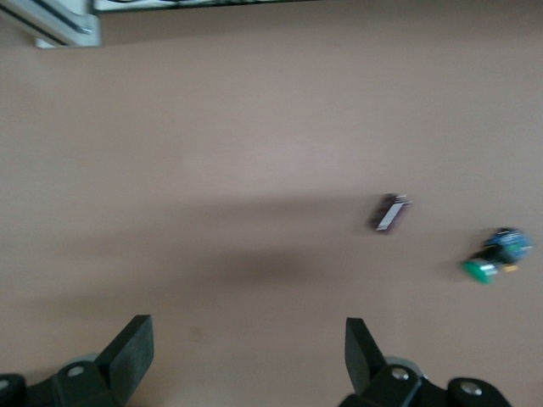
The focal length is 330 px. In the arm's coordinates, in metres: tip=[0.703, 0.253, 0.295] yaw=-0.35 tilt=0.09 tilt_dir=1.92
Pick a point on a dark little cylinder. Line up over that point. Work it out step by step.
Dark little cylinder: at (389, 212)
Going straight down, the gripper lands at: (275, 236)
Offset right in the image ≈ 0.150 m
Offset up in the image ≈ 0.035 m
Image right, in the arm's axes = (cos(yaw), sin(yaw)) = (cos(-0.35), sin(-0.35)) = (0.939, -0.343)
Image up, in the arm's axes = (-sin(yaw), cos(yaw)) = (0.343, 0.939)
Move = offset right × image right + offset up × image up = 0.150 × (0.939, -0.343) + 0.035 × (0.343, 0.939) = (0.153, -0.019) m
Goal = tip + move = (0.703, 0.253) + (0.153, -0.019) = (0.856, 0.234) m
Length of the move = √(0.153² + (-0.019)²) = 0.154 m
Lined up before moving (within 0.02 m)? 0.154 ≥ 0.02, so no
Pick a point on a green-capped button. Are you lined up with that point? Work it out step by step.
Green-capped button: at (492, 257)
Going straight down, the gripper lands at: (275, 236)
Offset right in the image ≈ 0.286 m
Offset up in the image ≈ -0.026 m
Image right, in the arm's axes = (cos(yaw), sin(yaw)) = (cos(-0.35), sin(-0.35)) = (0.939, -0.343)
Image up, in the arm's axes = (-sin(yaw), cos(yaw)) = (0.343, 0.939)
Move = offset right × image right + offset up × image up = 0.286 × (0.939, -0.343) + (-0.026) × (0.343, 0.939) = (0.260, -0.123) m
Goal = tip + move = (0.703, 0.253) + (0.260, -0.123) = (0.963, 0.130) m
Length of the move = √(0.260² + (-0.123)²) = 0.288 m
Lined up (within 0.02 m)? 0.288 ≥ 0.02, so no
